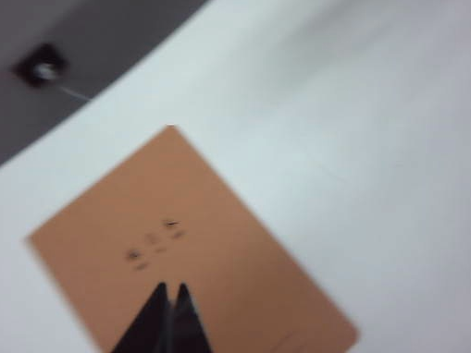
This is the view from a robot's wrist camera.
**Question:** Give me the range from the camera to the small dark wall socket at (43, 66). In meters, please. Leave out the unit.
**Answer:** 0.837

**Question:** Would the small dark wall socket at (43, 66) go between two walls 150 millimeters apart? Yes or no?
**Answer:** yes

